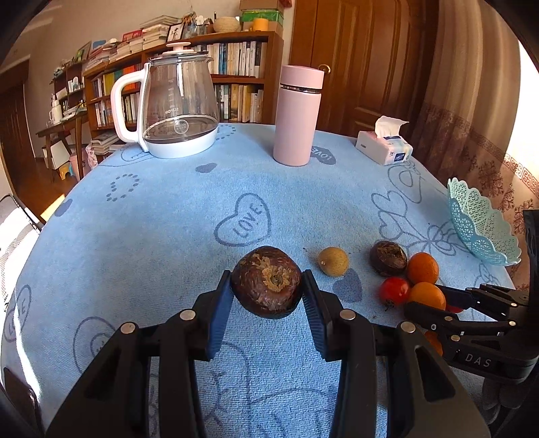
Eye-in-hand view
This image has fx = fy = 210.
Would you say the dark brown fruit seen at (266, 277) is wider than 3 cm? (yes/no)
Yes
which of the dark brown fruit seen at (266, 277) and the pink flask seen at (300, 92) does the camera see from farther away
The pink flask
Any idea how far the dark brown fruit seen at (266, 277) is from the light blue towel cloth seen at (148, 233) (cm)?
15.2 cm
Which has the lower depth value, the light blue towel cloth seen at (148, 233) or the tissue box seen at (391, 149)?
The light blue towel cloth
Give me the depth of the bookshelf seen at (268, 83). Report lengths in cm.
87.2 cm
